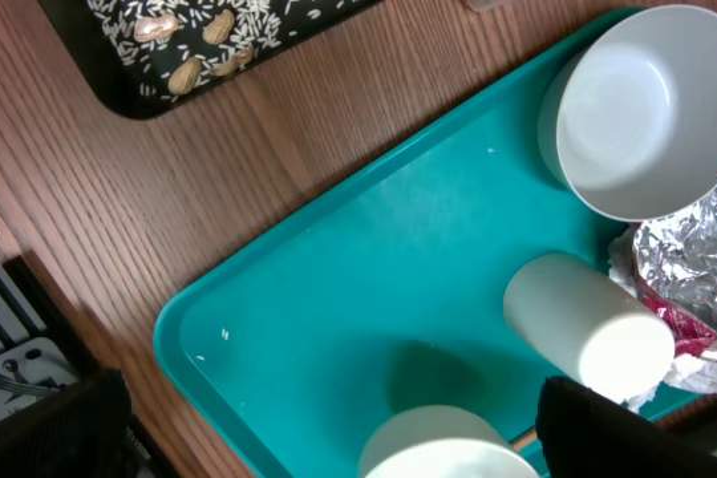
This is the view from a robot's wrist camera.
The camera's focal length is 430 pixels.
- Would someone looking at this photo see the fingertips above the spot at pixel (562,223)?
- Nope.
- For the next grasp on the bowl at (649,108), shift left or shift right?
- My answer: right.
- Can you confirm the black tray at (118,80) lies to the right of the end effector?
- nope
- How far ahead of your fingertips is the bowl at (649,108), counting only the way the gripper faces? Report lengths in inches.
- Close to 8.9 in.
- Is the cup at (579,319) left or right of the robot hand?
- Right, that's it.
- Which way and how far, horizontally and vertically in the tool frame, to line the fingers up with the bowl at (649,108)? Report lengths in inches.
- It's 8.3 in to the right and 1.0 in up in the gripper's frame.
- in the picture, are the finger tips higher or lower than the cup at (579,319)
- The finger tips are lower in the picture.
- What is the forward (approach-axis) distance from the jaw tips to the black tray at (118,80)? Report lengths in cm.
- About 20.3 cm along the axis.
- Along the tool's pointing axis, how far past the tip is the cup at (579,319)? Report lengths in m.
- Looks like 0.137 m.
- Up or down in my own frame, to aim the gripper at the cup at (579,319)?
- To aim directly at the cup at (579,319), the end effector must shift, in its own frame, down.
